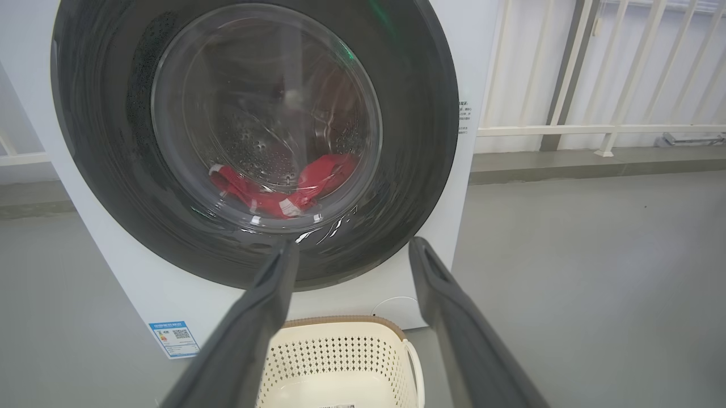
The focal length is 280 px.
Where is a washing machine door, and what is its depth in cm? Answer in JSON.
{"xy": [417, 114], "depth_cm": 37.2}
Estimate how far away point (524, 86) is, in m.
1.23
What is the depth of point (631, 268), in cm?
84.2
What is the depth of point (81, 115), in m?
0.29
